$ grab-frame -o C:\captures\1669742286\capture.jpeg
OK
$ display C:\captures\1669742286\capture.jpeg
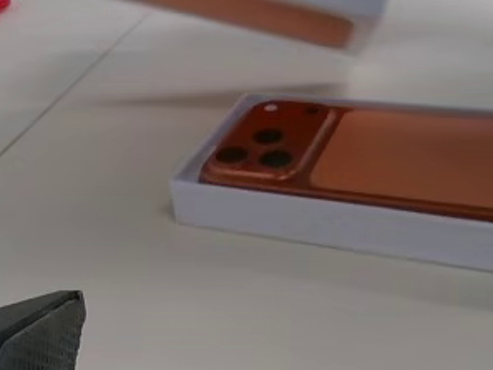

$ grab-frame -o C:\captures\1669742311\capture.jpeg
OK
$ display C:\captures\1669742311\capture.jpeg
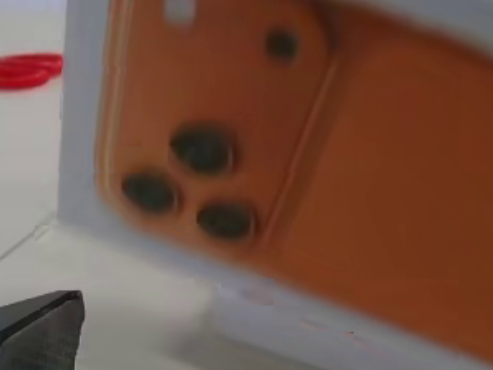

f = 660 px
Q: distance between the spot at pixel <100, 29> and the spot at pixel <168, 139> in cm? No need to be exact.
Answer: 3 centimetres
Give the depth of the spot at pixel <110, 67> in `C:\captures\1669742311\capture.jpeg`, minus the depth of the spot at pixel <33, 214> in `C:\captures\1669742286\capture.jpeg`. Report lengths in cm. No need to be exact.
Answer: -14 centimetres
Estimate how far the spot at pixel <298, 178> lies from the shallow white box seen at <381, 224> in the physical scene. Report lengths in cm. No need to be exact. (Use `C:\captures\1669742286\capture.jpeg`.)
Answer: 4 centimetres
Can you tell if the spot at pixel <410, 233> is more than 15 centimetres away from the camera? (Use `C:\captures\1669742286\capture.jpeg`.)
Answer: Yes
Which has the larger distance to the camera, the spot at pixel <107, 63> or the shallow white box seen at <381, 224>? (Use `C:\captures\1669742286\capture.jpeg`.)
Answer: The spot at pixel <107, 63>
